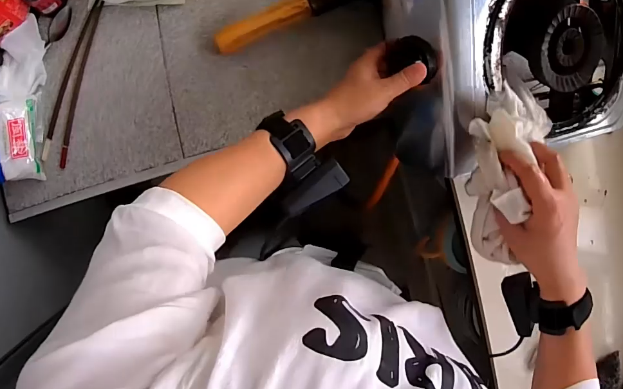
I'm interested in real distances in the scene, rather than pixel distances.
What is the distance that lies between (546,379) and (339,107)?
1.141ft

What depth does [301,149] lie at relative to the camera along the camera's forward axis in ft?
1.195

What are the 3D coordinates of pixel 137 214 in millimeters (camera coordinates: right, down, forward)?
(-133, 17, 280)

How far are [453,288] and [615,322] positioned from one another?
52.8 cm

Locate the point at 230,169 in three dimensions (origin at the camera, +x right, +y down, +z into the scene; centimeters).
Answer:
(-7.4, -2.2, 35.8)

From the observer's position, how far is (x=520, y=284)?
0.358 meters

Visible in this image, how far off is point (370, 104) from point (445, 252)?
0.377 meters

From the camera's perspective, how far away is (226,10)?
1.543ft

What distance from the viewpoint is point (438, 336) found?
31.8 cm

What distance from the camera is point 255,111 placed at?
486 millimetres

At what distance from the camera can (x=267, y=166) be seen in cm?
36.4

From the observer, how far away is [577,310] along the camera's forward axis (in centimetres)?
29.5

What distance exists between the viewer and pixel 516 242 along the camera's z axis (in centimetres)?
34.1

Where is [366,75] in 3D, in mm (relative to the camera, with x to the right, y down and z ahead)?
(54, -121, 386)

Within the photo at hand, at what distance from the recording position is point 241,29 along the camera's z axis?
0.442 metres

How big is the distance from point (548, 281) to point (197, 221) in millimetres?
313
